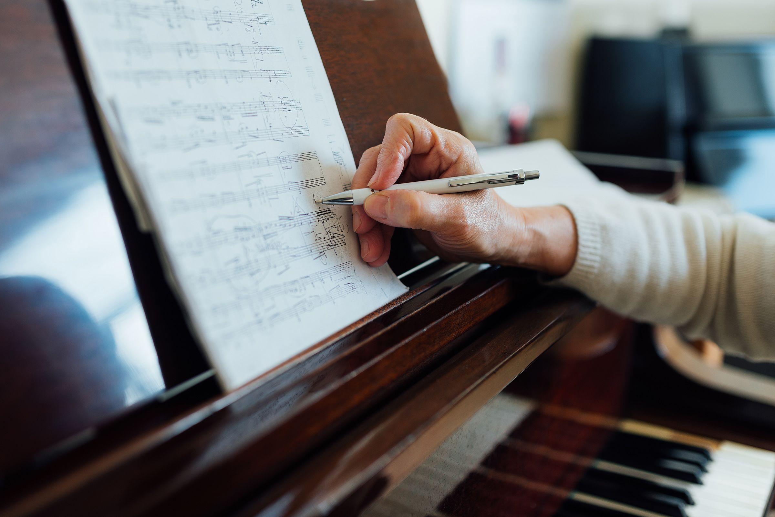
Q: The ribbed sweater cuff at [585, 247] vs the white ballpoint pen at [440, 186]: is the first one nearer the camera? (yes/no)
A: no
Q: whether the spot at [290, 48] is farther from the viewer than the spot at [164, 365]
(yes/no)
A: yes
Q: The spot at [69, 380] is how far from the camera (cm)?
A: approximately 28.0 centimetres
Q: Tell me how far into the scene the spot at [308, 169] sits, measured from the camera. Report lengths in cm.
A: approximately 34.0 centimetres
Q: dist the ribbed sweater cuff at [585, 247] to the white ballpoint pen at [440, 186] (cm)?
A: approximately 13.1 centimetres
